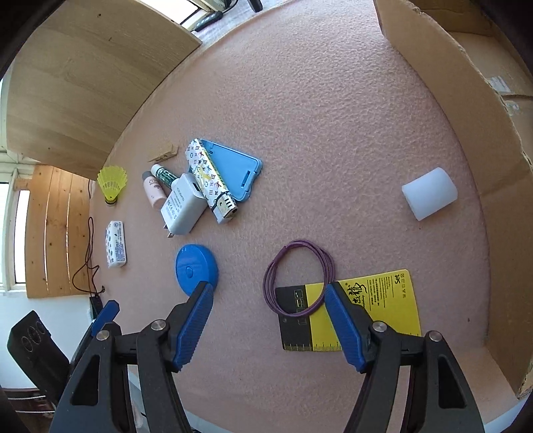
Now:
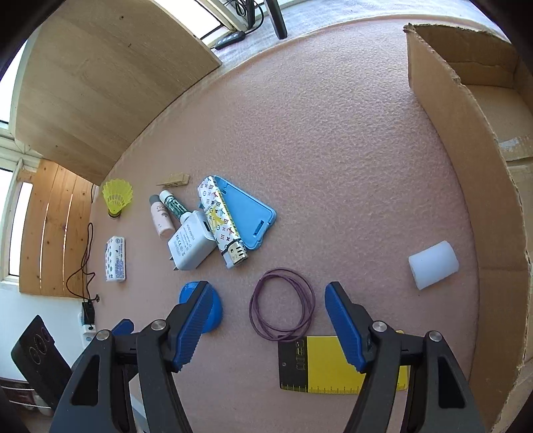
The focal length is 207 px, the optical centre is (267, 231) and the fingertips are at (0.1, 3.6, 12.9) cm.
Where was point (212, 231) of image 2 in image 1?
[201, 190]
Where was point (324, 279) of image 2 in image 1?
[316, 219]
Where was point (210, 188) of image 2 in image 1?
[196, 148]
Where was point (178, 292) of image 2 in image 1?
[174, 260]
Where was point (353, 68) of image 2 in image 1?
[327, 26]
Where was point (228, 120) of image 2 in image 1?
[211, 89]
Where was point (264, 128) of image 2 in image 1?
[244, 89]
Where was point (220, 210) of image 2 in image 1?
[206, 167]
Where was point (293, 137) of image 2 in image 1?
[273, 91]
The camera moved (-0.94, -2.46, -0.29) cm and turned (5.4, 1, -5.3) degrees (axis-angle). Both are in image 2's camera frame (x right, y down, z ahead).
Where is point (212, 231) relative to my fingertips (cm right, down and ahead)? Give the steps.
Match in image 1: (201, 190)
Lens distortion: too large to triangulate
Depth by eye ≈ 17.2 cm
Right of the camera = (x - centre x) · depth / focal length = (212 - 267) · 17.2 / 207 = -4.6 cm
Down from the camera = (y - centre y) · depth / focal length = (231 - 231) · 17.2 / 207 = 0.0 cm
From the fingertips = (right, down, depth) - fingertips = (-4.6, 0.0, 17.2) - (0.1, 3.6, 12.9) = (-4.7, -3.6, 4.3) cm
Would closing now pinch that exact spot? no
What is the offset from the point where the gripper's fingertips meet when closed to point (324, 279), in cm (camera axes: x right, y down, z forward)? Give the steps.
Match in image 1: (316, 219)
Lens distortion: small
Corrected for the turn = (316, 219) rotated by (-5.4, -1, 5.3) degrees = (312, 243)
Parallax in y = 243 - 279 = -36 px
Pixels from centre = 243 - 231 = 12 px
Depth = (focal length · move down - pixels from centre · move ahead) / parallax = (207 · (-2.46) - 12 · (-0.29)) / (-36) = (-509.22 - (-3.48)) / (-36) = -505.74 / (-36) = 14.0 cm
Right of the camera ≈ 4.1 cm
Down from the camera ≈ 3.4 cm
From the fingertips = (right, down, depth) - fingertips = (4.1, 3.4, 14.0) - (0.1, 3.6, 12.9) = (4.0, -0.2, 1.1) cm
Would closing now pinch that exact spot? maybe
